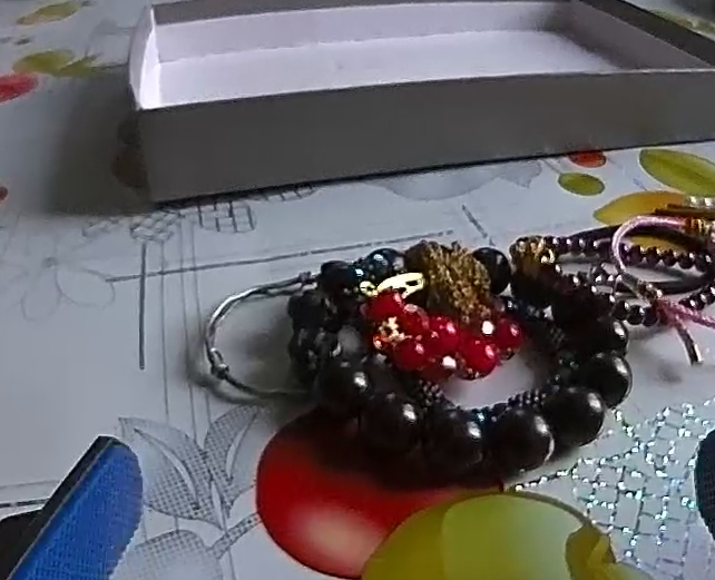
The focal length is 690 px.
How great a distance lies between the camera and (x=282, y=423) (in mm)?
165

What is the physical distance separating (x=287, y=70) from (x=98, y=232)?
0.176m

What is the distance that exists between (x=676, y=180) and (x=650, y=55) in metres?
0.154

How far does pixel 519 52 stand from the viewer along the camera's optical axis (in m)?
0.398

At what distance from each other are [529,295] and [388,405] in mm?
62

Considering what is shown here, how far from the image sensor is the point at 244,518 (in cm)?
14.2

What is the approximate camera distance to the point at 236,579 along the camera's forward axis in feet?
0.425

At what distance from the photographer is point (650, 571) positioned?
0.125 metres

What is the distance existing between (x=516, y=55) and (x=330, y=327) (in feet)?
0.935

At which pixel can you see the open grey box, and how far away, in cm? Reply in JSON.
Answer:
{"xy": [442, 104], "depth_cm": 25.1}

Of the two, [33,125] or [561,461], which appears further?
[33,125]

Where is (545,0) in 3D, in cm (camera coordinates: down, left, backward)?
(-20.1, -12.8, -43.4)

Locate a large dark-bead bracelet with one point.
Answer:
[509, 415]

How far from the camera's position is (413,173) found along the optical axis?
0.890 ft

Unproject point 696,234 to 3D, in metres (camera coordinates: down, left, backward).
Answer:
(-0.019, -0.121, -0.223)

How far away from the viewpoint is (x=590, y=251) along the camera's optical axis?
219mm

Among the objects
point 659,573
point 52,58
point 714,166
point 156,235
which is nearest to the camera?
point 659,573

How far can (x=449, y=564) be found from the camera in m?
0.131

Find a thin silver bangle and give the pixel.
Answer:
[242,343]

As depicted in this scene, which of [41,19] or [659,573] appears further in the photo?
[41,19]
